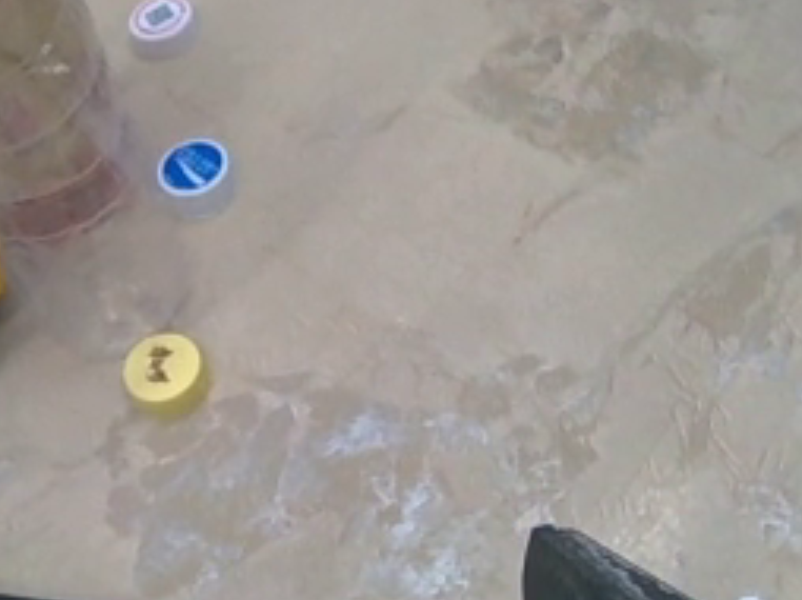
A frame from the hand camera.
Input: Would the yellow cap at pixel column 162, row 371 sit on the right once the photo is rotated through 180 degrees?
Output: yes
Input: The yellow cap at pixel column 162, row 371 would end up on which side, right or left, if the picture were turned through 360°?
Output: left
